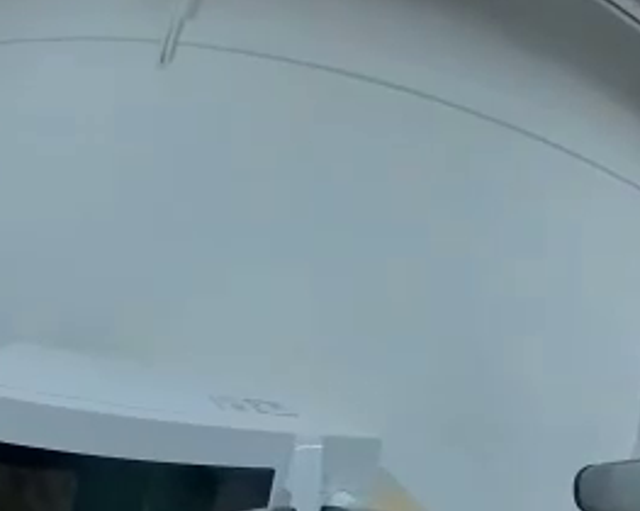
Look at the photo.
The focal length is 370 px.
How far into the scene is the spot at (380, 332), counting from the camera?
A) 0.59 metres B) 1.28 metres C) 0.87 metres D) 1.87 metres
B
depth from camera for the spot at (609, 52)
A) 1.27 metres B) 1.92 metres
B
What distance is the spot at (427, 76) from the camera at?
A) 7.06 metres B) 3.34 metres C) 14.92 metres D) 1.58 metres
D
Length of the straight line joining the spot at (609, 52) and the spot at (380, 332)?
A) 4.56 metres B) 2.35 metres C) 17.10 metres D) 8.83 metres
B
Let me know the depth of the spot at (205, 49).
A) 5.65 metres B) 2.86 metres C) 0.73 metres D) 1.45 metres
D
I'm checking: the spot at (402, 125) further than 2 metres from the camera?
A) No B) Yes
A
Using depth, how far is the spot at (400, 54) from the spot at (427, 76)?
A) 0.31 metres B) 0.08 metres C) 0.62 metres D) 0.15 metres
D
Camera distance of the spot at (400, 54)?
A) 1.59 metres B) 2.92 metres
A
